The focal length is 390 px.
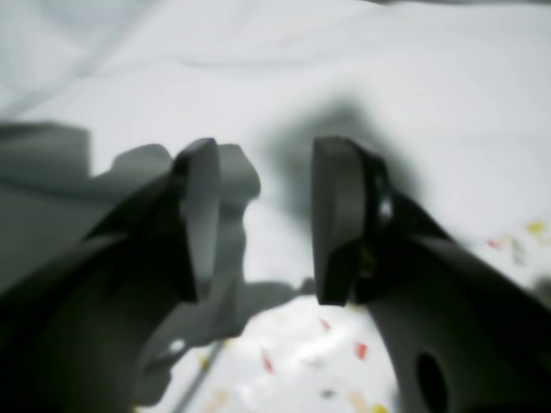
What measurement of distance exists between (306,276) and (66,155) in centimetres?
11.3

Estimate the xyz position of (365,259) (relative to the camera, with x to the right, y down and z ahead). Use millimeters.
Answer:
(20, 11, 86)

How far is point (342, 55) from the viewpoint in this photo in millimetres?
183

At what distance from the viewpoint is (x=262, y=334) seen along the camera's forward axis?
0.172 m

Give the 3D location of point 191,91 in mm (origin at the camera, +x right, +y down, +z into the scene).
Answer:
(-37, -50, 168)

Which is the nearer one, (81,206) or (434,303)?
(434,303)

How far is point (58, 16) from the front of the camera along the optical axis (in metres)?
0.157

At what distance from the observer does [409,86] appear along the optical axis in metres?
0.190

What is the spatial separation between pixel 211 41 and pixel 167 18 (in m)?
0.021

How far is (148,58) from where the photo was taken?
6.47 inches

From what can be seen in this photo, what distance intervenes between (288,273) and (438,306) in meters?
0.109

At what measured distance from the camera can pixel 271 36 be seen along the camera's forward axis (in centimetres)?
17.6

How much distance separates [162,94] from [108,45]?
0.097 feet

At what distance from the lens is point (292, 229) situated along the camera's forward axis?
0.576ft

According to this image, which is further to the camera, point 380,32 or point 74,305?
point 380,32

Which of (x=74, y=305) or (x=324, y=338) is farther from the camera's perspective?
(x=324, y=338)

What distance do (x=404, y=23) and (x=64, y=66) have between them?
0.158 meters

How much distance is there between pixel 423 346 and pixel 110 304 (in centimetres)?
5.9

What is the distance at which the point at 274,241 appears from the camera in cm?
17.4

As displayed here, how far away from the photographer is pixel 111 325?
7.3 centimetres

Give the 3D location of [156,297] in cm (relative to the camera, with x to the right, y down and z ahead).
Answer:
(-2.7, 2.1, 8.9)
